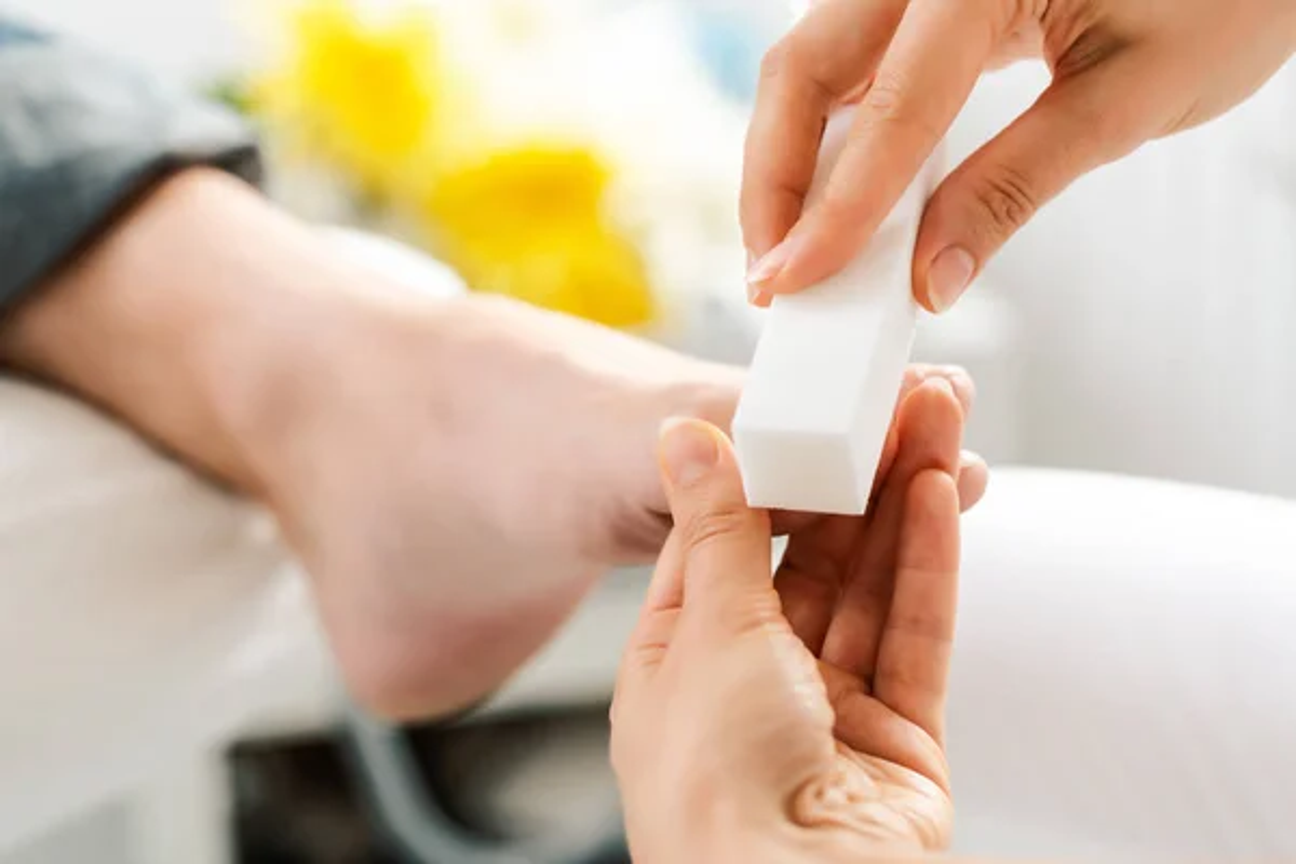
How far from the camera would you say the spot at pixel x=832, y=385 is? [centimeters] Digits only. 41.4
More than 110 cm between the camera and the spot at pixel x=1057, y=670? No
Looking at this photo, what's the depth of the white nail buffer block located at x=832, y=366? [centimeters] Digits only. 41.8
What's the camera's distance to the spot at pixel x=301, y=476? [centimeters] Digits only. 56.4
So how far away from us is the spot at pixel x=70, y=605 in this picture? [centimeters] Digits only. 54.1
